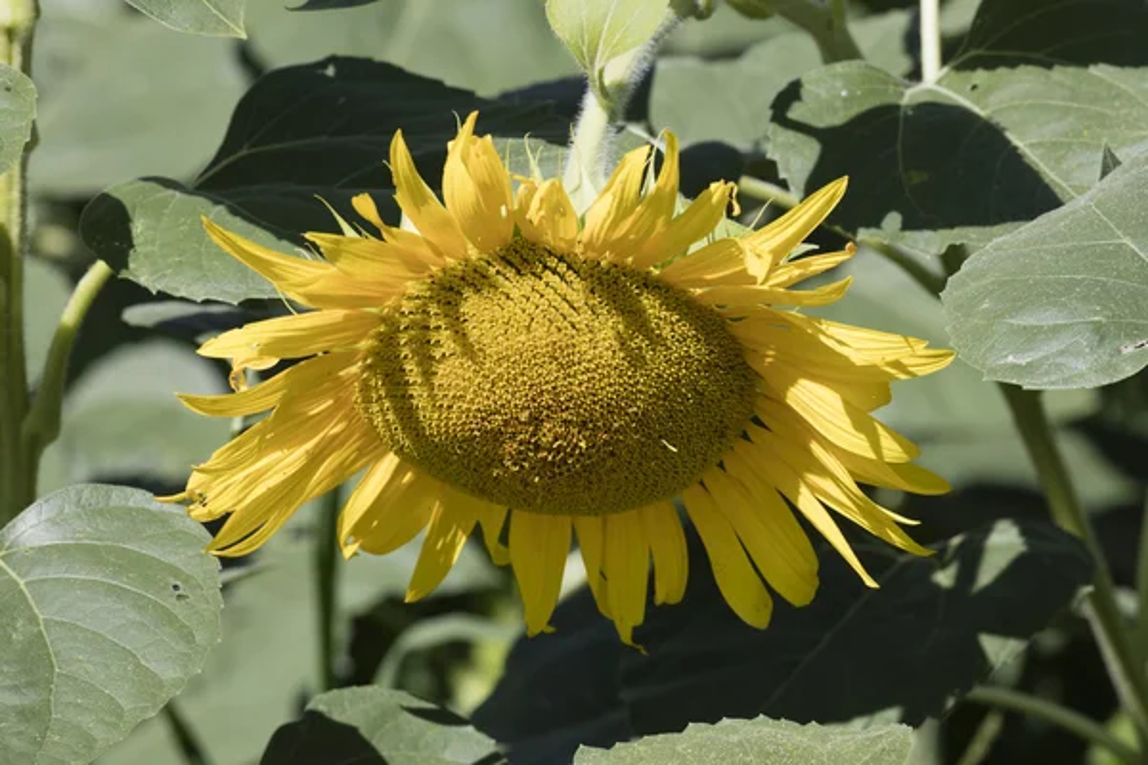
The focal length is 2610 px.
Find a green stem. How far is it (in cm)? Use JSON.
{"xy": [58, 371], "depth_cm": 88.5}
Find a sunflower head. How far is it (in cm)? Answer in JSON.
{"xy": [567, 391], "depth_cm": 80.0}
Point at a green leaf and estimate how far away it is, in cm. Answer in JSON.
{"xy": [796, 647], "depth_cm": 93.9}
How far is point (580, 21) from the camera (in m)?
0.789
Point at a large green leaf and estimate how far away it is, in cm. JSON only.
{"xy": [287, 173], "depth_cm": 91.4}
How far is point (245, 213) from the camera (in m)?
0.867
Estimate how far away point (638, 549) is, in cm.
87.8
